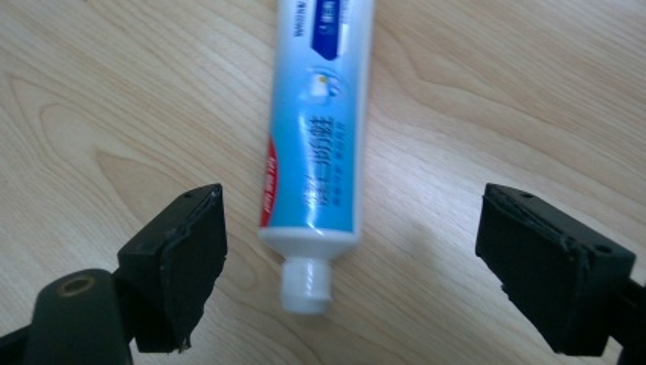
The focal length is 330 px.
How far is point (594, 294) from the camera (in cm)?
6.2
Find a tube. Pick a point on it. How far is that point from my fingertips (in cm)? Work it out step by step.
Where the fingertips would meet: pixel (348, 201), depth ≈ 11.2 cm
Tube: pixel (316, 145), depth ≈ 11.5 cm
Ahead = object depth - fingertip depth = 11.5 - 11.2 = 0.3 cm
Right of the fingertips ≈ -1.1 cm
Down from the fingertips ≈ -1.9 cm
Straight-line distance = sqrt(ahead^2 + right^2 + down^2) = sqrt(0.3^2 + (-1.1)^2 + (-1.9)^2) = 2.2 cm
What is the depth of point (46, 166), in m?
0.16
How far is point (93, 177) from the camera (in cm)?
16.0
